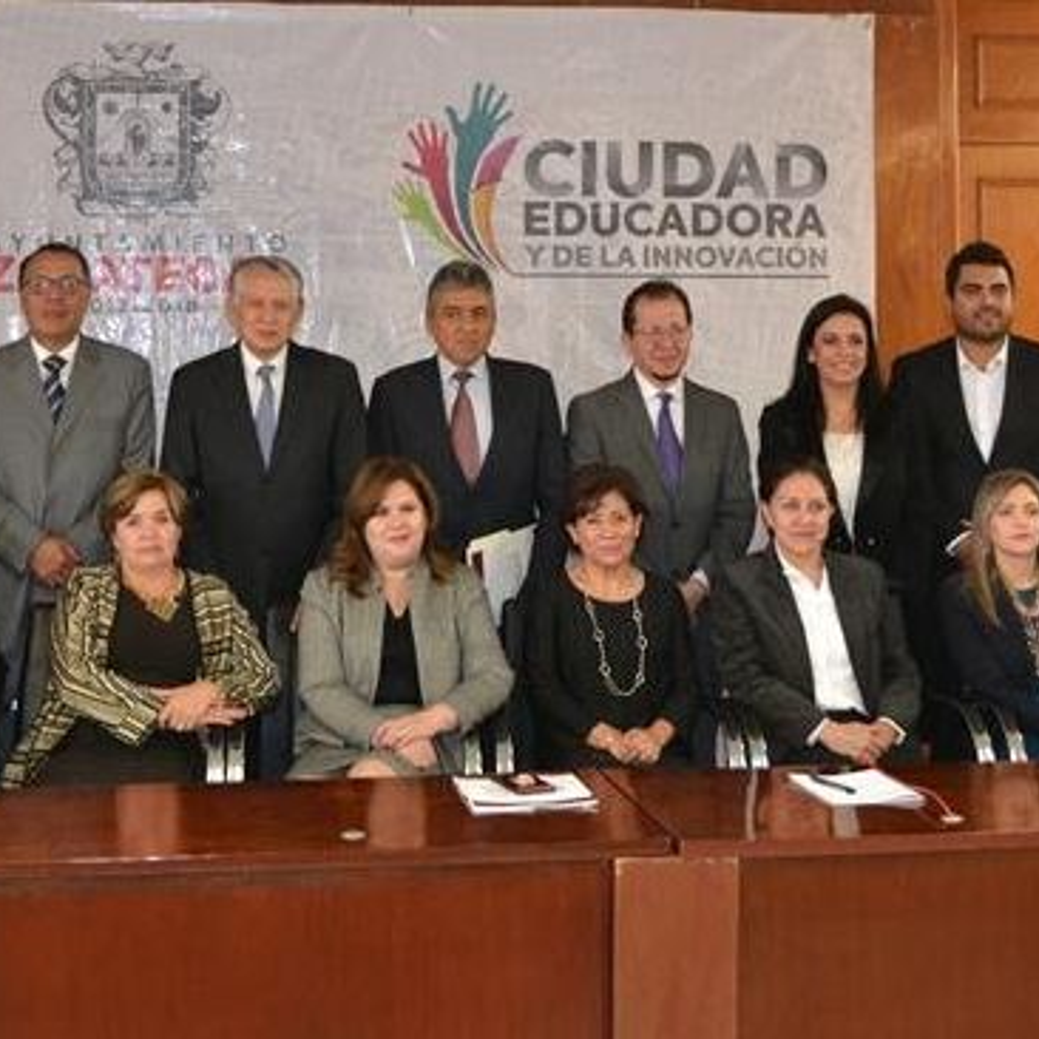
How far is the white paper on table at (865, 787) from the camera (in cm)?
272.3
